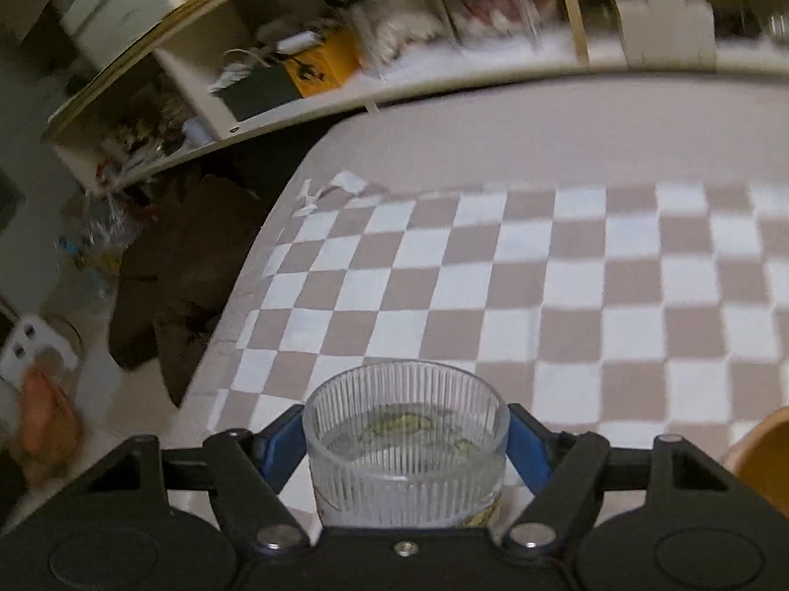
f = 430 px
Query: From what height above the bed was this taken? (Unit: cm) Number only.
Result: 30.0
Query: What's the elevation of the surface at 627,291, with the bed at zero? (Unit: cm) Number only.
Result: 5.6
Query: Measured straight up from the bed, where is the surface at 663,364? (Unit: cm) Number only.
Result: 5.7
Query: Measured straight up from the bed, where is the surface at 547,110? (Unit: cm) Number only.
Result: 0.0
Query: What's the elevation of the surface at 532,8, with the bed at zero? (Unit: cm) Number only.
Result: 7.8
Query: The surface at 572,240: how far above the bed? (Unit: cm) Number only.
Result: 5.6
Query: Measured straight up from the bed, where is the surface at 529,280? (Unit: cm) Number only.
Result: 5.6
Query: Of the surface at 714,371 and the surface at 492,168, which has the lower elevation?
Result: surface at 492,168
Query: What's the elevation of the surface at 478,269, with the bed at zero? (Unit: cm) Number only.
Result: 5.6
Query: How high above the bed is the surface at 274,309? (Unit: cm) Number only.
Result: 6.1
